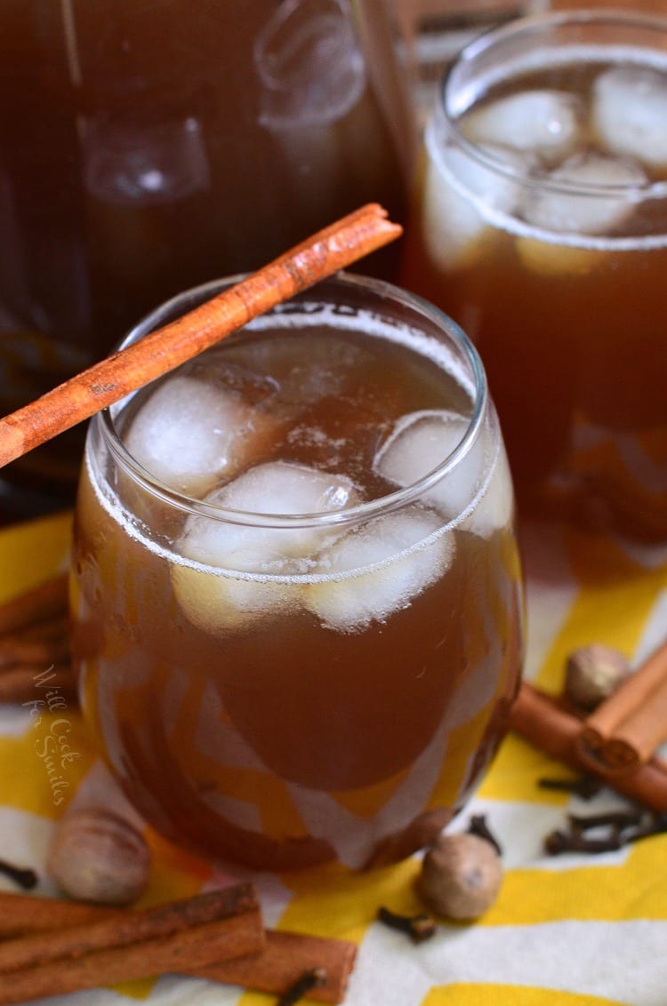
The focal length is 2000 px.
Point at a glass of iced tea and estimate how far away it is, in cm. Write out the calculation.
Location: (301, 584)
Opposite edges: (274, 866), (334, 277)
Span in pixels = sqrt((334 - 274)^2 + (866 - 277)^2) = 592 px
True span ≈ 10.2 cm
Depth = focal length * true span / span in pixels = 2000 * 10.2 / 592 = 34.5 cm
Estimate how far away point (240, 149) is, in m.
0.41
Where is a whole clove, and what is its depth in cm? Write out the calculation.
Location: (579, 843)
Opposite edges: (544, 842), (621, 844)
Span in pixels = sqrt((621 - 544)^2 + (844 - 842)^2) = 77 px
True span ≈ 1.5 cm
Depth = focal length * true span / span in pixels = 2000 * 1.5 / 77 = 39.0 cm
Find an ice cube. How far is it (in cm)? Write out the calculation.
Location: (254, 549)
Opposite edges: (188, 618), (323, 473)
Span in pixels = sqrt((323 - 188)^2 + (618 - 473)^2) = 198 px
True span ≈ 3.2 cm
Depth = focal length * true span / span in pixels = 2000 * 3.2 / 198 = 32.3 cm
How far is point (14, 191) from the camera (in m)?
0.41
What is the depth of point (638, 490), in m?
0.43
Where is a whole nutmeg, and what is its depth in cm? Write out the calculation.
Location: (99, 858)
Opposite edges: (55, 829), (145, 886)
Span in pixels = sqrt((145 - 55)^2 + (886 - 829)^2) = 107 px
True span ≈ 2.0 cm
Depth = focal length * true span / span in pixels = 2000 * 2.0 / 107 = 37.4 cm
